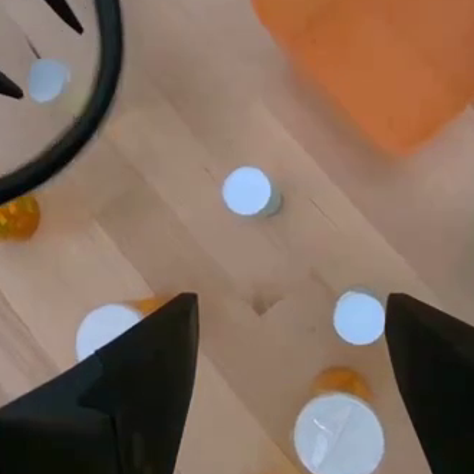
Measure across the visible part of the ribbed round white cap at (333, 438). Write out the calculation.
Real size ≈ 4.5 cm
Endpoints: (295, 438), (384, 438)
Size in the image = 384 - 295 = 89 px
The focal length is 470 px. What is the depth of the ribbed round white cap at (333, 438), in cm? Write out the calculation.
Depth = focal length · real size / size in the image = 470 · 4.5 / 89 = 23.8 cm
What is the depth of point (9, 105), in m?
0.352
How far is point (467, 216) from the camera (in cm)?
28.9
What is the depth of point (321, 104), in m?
0.307
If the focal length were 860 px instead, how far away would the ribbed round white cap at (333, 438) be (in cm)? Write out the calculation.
Depth = focal length · real size / size in the image = 860 · 4.5 / 89 = 43.5 cm
